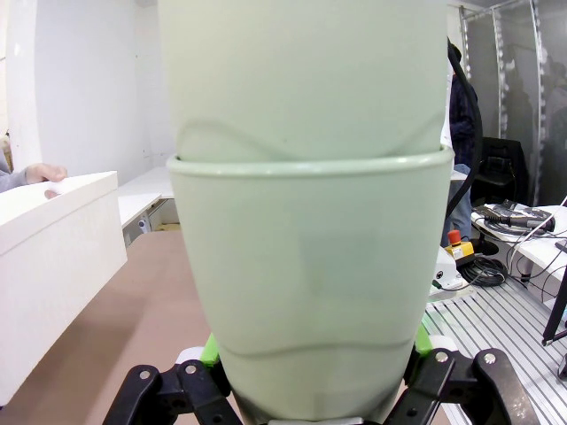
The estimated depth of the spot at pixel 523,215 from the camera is 89.8cm.
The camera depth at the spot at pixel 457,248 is 85.6cm.
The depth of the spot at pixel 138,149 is 292.9cm.
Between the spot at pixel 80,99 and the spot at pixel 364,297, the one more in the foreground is the spot at pixel 364,297.
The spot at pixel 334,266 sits 6.7cm from the camera.
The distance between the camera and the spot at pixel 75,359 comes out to 40.1cm.
